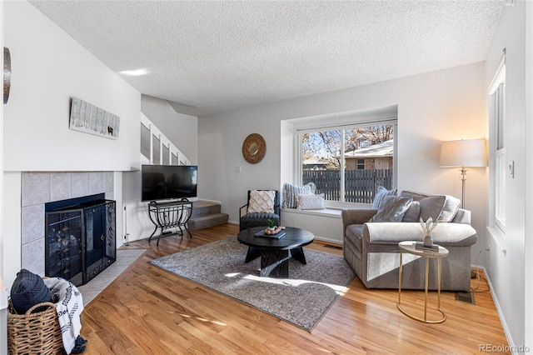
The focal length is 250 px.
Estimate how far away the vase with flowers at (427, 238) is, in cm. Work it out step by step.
Edge pixels: (429, 217), (429, 249)
Real size: about 26.9 cm
Size in pixels = 249 - 217 = 32 px
Depth = focal length * real size / size in pixels = 250 * 26.9 / 32 = 210.2 cm
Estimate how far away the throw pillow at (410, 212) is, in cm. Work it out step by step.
Edge pixels: (413, 200), (413, 222)
Real size: about 22.9 cm
Size in pixels = 222 - 200 = 22 px
Depth = focal length * real size / size in pixels = 250 * 22.9 / 22 = 260.2 cm
